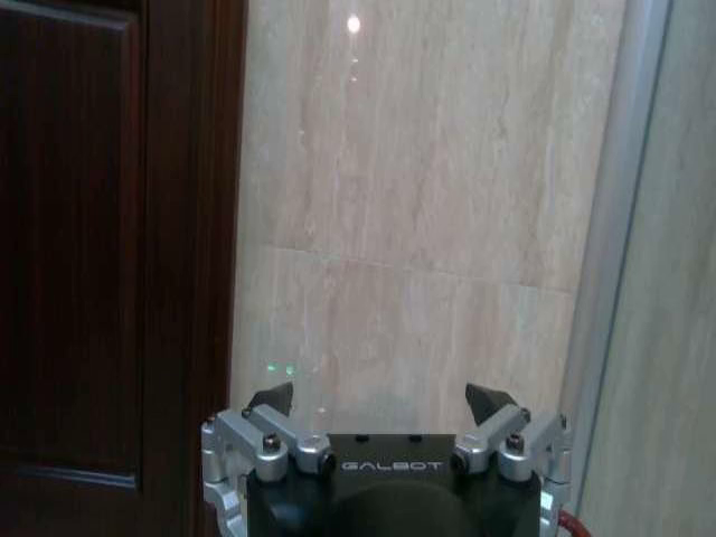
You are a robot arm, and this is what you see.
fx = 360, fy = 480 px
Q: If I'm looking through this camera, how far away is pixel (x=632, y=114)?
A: 453 millimetres.
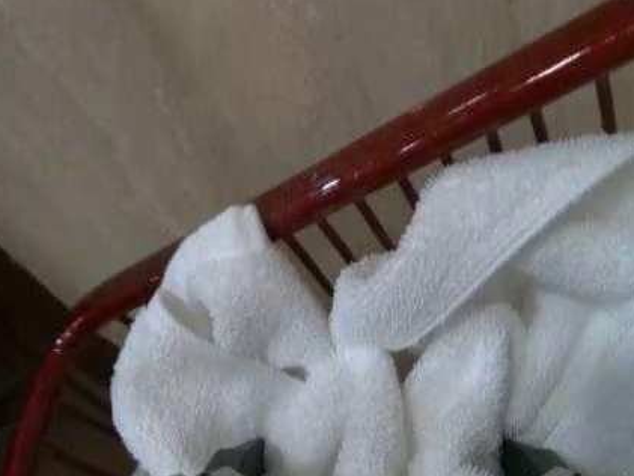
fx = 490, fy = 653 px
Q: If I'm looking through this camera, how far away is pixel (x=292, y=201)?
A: 201 millimetres.
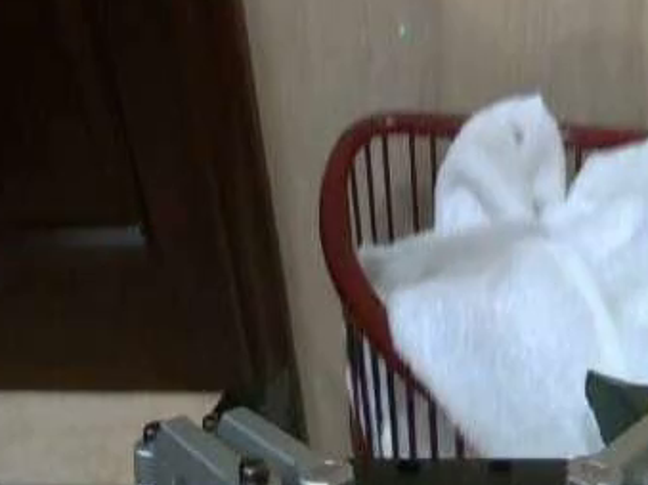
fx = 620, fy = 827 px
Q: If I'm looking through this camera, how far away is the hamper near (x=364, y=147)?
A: 448 millimetres.
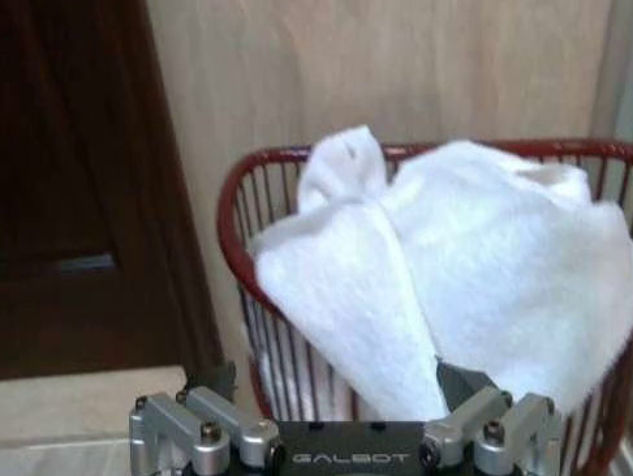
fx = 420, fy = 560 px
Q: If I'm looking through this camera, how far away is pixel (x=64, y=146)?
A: 614 millimetres.
